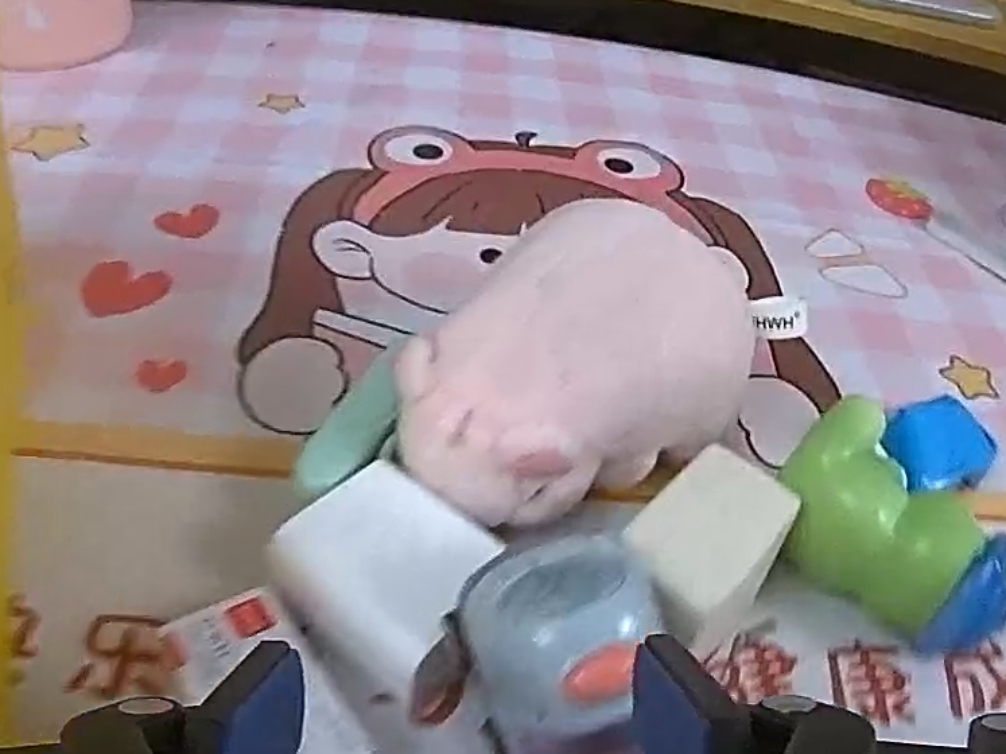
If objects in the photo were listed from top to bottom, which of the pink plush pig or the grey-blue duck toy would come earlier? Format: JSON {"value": "the pink plush pig"}
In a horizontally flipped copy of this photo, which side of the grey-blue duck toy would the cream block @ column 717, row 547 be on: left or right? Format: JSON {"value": "left"}
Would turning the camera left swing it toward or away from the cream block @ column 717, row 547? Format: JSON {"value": "away from"}
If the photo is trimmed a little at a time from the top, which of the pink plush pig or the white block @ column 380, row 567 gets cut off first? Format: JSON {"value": "the pink plush pig"}
